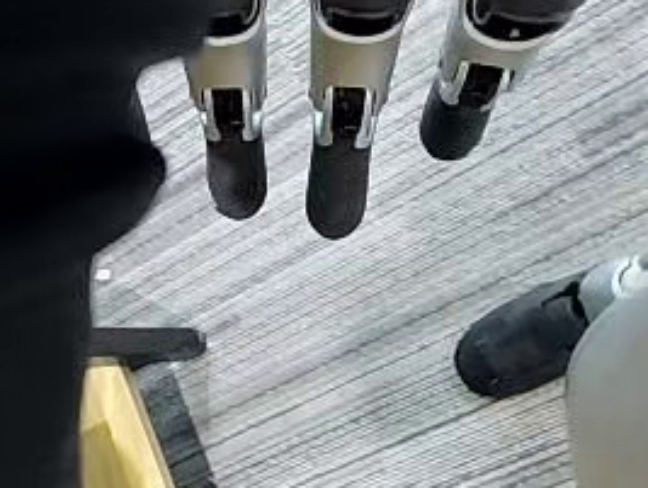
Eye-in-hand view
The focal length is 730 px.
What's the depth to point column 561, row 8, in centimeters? 12.9 cm
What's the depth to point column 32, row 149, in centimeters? 5.2 cm
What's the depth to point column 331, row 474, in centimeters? 59.9 cm
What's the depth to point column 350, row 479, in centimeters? 59.3 cm
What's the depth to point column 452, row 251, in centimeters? 57.7 cm
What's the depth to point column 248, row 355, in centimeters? 63.1 cm
